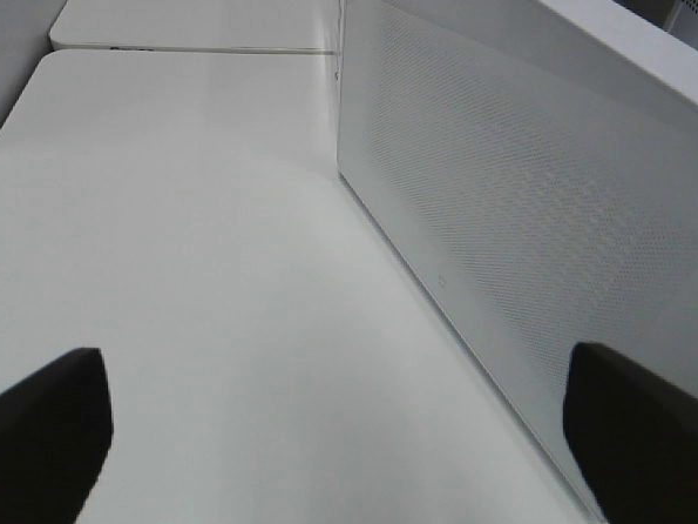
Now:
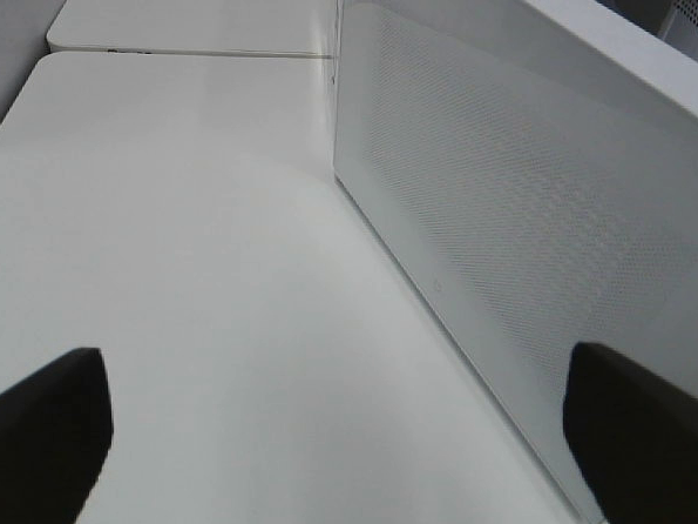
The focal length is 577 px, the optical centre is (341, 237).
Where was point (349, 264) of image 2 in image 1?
[353, 261]
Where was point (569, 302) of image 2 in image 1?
[575, 297]
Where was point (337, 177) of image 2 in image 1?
[341, 175]
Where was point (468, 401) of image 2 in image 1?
[474, 397]
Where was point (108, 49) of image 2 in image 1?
[110, 47]
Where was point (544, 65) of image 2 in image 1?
[549, 58]
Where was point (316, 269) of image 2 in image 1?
[320, 266]
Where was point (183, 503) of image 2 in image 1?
[189, 500]
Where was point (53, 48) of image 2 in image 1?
[55, 46]
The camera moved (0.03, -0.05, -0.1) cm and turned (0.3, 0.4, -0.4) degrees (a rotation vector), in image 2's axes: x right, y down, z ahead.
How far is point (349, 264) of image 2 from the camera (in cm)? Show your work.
In image 1: (353, 261)
Lens distortion: small
Without the rotation = (353, 261) rotated by (-0.3, -0.4, 0.4) degrees = (349, 264)
Disparity in x = 349 - 349 = 0 px, too small to triangulate
Depth by eye ≈ 47.2 cm
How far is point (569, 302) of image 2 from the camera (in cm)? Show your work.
In image 1: (575, 297)
Lens distortion: small
Without the rotation = (575, 297) rotated by (-0.3, -0.4, 0.4) degrees = (570, 301)
Disparity in x = 570 - 569 = 1 px, too small to triangulate
Depth by eye ≈ 29.3 cm
